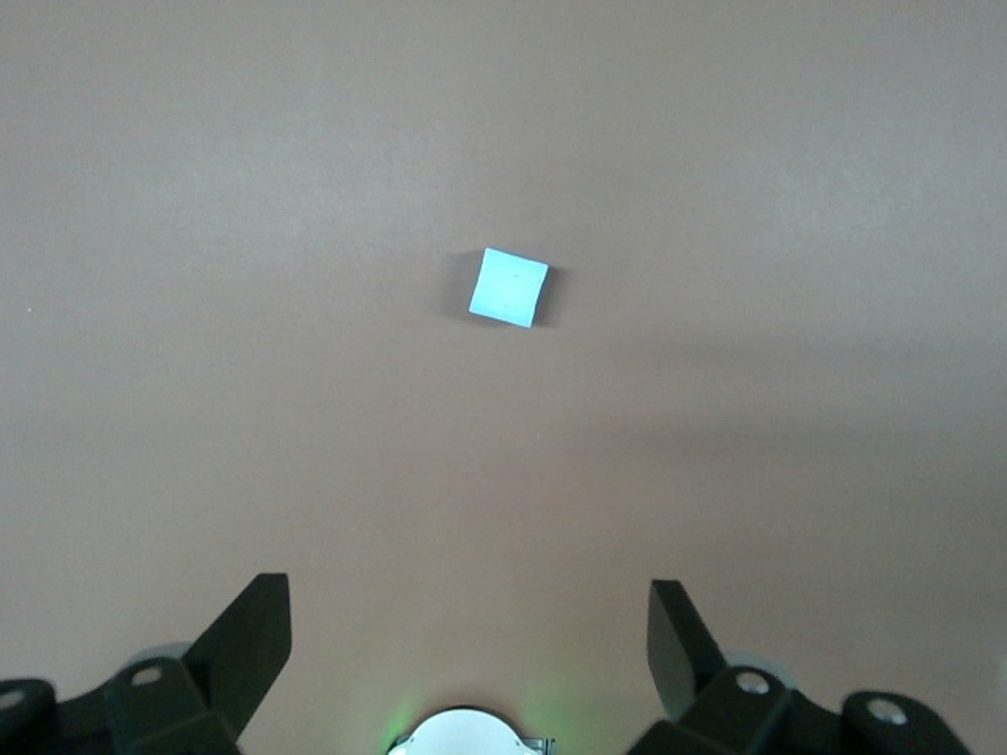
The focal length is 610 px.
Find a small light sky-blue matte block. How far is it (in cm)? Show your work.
Position in the image: (509, 287)
Edges: (499, 320), (517, 257)
Span in the image = sqrt((517 - 499)**2 + (320 - 257)**2) = 66 px
True span ~ 6.0 cm
Depth = focal length * true span / span in the image = 610 * 6.0 / 66 = 55.5 cm
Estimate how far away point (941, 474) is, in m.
0.648
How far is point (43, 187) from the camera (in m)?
0.611
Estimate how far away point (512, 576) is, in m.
0.681
